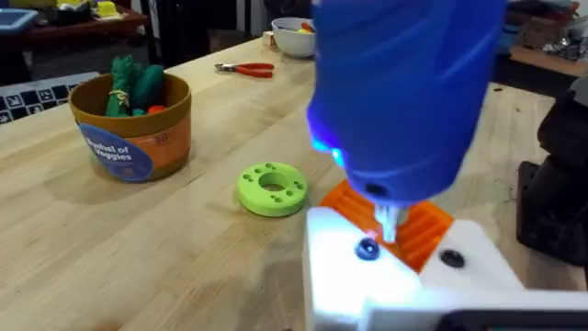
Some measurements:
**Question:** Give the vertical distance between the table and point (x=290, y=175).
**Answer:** It's 21mm up.

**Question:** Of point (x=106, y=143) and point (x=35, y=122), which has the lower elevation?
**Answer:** It's point (x=35, y=122).

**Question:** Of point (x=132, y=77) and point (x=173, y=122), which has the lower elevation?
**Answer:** Point (x=173, y=122) is lower.

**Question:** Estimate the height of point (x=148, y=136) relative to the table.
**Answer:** Its height is 72mm.

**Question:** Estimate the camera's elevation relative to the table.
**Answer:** It's 282mm up.

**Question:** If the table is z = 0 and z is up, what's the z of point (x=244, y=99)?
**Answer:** Its height is 0mm.

